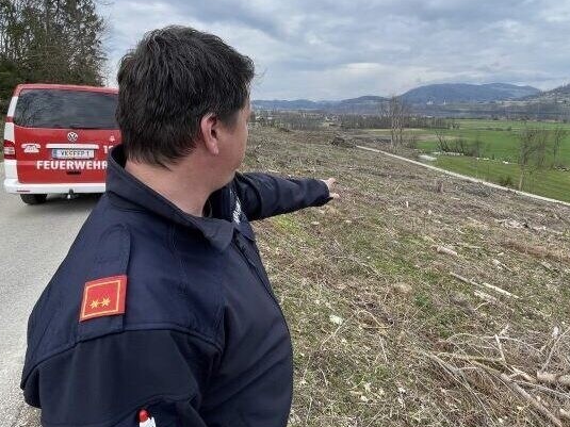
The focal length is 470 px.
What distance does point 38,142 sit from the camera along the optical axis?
6.84m

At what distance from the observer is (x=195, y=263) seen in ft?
4.02

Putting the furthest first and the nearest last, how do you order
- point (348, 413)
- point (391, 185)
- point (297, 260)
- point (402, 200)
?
1. point (391, 185)
2. point (402, 200)
3. point (297, 260)
4. point (348, 413)

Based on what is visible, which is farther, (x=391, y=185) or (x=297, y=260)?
(x=391, y=185)

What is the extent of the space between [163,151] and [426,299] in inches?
207

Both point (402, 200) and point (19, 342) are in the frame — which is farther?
point (402, 200)

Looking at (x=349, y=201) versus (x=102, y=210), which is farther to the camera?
(x=349, y=201)

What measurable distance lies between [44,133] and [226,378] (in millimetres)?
6595

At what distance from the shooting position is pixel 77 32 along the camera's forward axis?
102 feet

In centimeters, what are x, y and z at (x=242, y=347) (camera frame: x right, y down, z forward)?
(-11, 37, 128)

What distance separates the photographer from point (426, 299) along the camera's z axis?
5.93 m

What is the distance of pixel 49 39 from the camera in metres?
25.7

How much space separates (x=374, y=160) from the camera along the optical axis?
1115 inches

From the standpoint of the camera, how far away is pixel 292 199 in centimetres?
279

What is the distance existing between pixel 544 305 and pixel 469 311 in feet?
6.23

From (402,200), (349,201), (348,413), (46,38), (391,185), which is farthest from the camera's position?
(46,38)

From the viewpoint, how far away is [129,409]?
1038mm

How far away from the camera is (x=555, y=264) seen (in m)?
9.31

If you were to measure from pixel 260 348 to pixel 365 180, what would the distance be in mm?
14867

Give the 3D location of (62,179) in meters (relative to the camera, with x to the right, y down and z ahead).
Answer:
(-3.18, -0.49, 7.02)

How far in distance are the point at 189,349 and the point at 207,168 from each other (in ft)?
1.80

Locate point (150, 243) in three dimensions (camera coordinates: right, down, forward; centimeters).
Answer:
(-33, 7, 118)

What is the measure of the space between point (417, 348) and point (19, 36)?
26.8 meters
